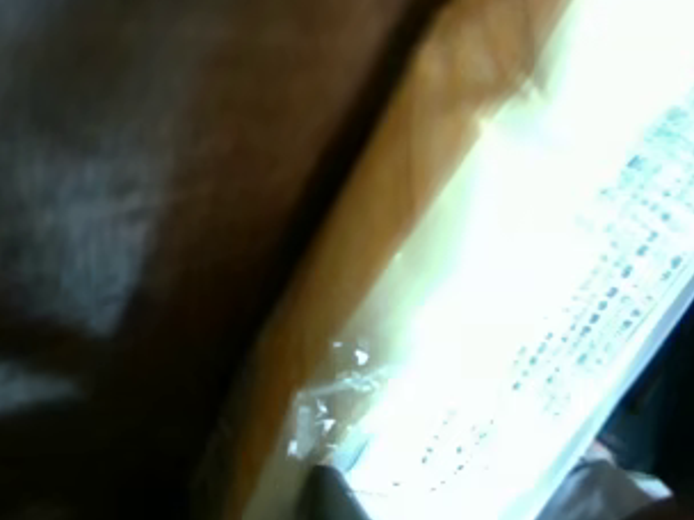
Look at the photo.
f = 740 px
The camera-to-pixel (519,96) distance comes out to 78mm.
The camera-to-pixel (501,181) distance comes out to 81mm.
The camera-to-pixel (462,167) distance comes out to 78mm.
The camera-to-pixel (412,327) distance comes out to 83mm.
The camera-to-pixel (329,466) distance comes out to 86mm.
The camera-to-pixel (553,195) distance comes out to 89mm.
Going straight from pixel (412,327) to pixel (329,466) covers 19mm.
